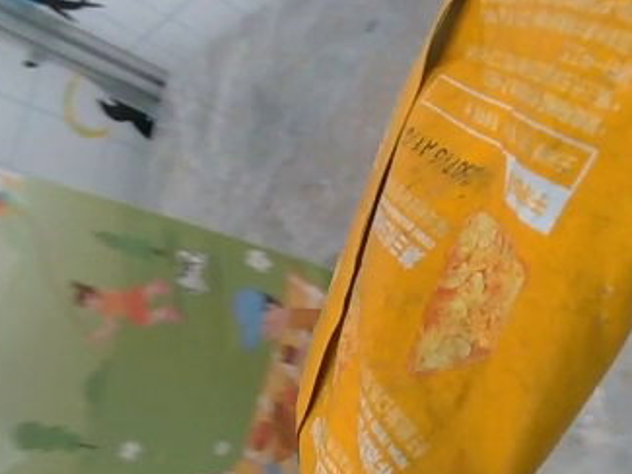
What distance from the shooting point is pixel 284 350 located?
1.286ft

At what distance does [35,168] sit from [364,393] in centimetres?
80.7

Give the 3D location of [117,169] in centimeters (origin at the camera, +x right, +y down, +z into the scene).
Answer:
(-22.7, -7.6, 89.3)

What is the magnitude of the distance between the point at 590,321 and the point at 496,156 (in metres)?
0.027

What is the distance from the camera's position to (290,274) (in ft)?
1.359

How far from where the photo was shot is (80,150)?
87.1 centimetres

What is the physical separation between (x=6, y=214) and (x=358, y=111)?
27.2 cm

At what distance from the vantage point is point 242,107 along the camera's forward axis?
68.5 centimetres

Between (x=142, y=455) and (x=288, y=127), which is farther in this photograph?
(x=288, y=127)

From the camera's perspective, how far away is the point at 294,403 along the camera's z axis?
398 mm

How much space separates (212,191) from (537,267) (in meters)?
0.608

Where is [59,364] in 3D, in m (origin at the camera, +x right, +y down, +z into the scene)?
(-0.105, 0.052, 0.312)

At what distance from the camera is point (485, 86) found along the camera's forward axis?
0.100m

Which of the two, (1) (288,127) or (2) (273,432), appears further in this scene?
(1) (288,127)

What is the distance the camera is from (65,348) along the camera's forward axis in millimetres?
313

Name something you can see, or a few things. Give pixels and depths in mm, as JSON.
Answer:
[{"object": "paper bag", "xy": [14, 391], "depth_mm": 301}]

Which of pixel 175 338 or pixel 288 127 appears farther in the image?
pixel 288 127

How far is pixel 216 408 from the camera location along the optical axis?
362 mm
